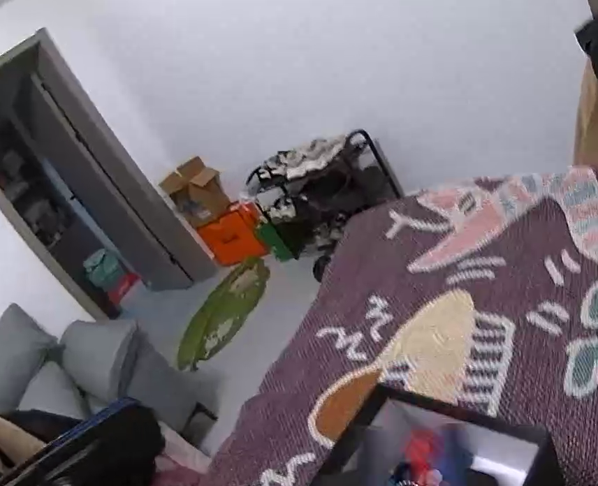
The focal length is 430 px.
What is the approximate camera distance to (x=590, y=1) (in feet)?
3.368

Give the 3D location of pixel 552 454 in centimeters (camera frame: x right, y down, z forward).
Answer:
(10.6, 8.8, 14.3)

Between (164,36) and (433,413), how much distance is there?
227.7 cm

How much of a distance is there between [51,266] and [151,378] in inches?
43.79

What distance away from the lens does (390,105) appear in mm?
1709

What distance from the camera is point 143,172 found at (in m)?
2.567

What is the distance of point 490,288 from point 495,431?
0.164 metres

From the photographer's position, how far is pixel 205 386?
1.850m

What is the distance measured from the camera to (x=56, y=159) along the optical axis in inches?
103.95

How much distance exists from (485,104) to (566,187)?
135.0 centimetres

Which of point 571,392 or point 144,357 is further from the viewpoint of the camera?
point 144,357

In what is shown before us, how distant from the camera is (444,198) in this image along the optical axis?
1.342 ft

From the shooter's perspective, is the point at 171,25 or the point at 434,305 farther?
the point at 171,25

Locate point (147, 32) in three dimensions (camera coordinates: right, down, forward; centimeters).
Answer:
(-86.0, -113.4, 200.9)

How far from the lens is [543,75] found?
1.300 m

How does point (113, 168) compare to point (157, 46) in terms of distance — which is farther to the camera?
point (113, 168)

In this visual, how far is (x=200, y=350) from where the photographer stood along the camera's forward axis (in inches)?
84.00
